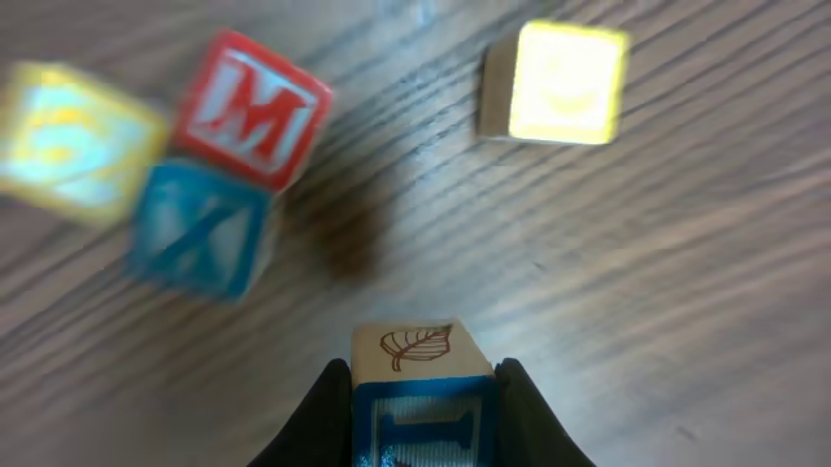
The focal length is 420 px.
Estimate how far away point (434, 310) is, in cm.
15.6
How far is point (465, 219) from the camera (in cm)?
15.1
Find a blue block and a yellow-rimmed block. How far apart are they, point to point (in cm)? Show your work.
Blue block: pixel (203, 212), depth: about 10.8 cm
Yellow-rimmed block: pixel (85, 136), depth: about 10.1 cm
Gap across the image: about 3.1 cm
Depth gap = 10.8 - 10.1 = 0.7 cm
Straight-line distance = sqrt(gap across the image^2 + depth gap^2) = sqrt(3.1^2 + 0.7^2) = 3.2 cm
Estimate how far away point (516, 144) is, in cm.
14.8
